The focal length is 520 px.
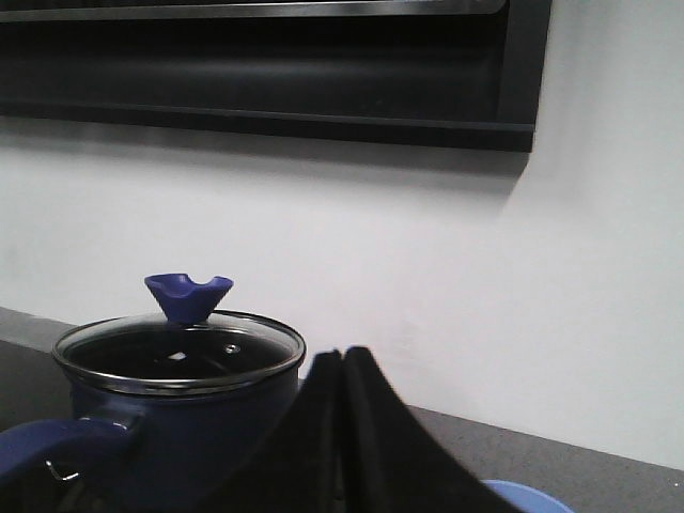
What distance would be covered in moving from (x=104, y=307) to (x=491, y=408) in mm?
562

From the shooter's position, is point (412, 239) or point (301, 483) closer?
point (301, 483)

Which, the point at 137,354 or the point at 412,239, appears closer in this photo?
the point at 137,354

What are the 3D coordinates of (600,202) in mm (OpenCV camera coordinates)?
(262, -44, 544)

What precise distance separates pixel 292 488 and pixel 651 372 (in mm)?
597

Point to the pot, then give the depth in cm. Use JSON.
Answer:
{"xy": [183, 429], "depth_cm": 32.5}

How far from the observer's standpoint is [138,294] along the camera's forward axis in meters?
0.756

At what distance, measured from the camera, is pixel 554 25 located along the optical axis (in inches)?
20.88

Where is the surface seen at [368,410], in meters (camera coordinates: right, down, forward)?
(0.004, 0.027, 0.085)

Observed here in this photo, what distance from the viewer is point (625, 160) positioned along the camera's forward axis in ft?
1.741

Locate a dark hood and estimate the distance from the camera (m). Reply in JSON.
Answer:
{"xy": [268, 75], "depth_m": 0.603}

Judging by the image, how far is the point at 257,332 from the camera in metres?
0.419

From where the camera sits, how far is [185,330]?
1.311 ft

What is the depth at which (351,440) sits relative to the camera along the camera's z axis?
8.8 cm

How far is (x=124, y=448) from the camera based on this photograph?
31.5 centimetres

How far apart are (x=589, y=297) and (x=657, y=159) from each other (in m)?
0.154

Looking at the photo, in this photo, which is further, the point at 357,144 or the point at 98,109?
the point at 98,109

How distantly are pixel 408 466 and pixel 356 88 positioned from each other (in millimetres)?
540

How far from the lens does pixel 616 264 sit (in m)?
0.549
